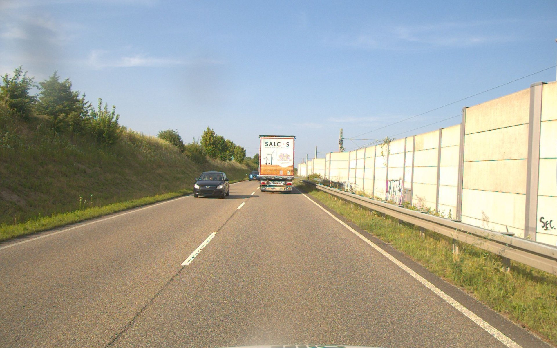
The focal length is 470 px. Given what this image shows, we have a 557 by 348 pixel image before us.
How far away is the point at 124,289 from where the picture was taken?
5.92 meters

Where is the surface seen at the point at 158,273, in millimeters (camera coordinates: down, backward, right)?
(1432, -6871, -1821)

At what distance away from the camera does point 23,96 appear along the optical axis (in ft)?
76.5

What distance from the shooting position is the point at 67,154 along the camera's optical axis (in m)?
25.2

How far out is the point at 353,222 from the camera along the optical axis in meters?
14.6

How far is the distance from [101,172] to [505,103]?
2174cm

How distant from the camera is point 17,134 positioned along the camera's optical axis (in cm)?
2194

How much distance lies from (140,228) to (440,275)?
777 centimetres

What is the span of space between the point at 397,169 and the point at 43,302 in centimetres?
3215

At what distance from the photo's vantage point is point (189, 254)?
8.45 metres

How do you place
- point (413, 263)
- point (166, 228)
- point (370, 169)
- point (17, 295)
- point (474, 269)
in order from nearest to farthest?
point (17, 295), point (474, 269), point (413, 263), point (166, 228), point (370, 169)

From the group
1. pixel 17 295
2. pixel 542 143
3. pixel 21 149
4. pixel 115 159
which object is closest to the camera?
pixel 17 295

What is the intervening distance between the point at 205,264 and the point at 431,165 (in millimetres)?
22750

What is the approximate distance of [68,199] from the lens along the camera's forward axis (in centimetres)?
1916

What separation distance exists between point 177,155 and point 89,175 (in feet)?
115

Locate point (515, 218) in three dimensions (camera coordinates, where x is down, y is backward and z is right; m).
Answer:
(1.39, -14.44, 7.16)

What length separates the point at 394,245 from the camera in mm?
10101

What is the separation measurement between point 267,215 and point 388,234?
6045 mm

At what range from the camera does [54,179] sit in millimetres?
20118

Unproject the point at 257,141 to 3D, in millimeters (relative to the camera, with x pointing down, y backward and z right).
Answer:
(-2027, -33125, -1819)

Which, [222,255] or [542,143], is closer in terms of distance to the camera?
[222,255]

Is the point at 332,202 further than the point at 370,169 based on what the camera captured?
No

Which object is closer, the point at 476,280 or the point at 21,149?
the point at 476,280
